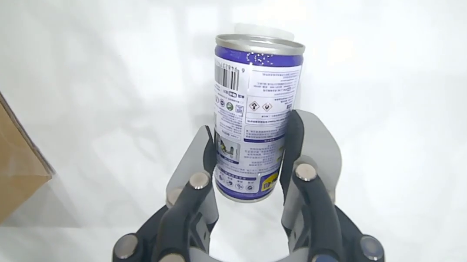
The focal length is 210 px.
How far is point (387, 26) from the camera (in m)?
0.120
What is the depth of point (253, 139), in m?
0.102
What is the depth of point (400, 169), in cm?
17.0
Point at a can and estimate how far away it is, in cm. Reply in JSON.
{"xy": [257, 72], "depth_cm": 8.7}
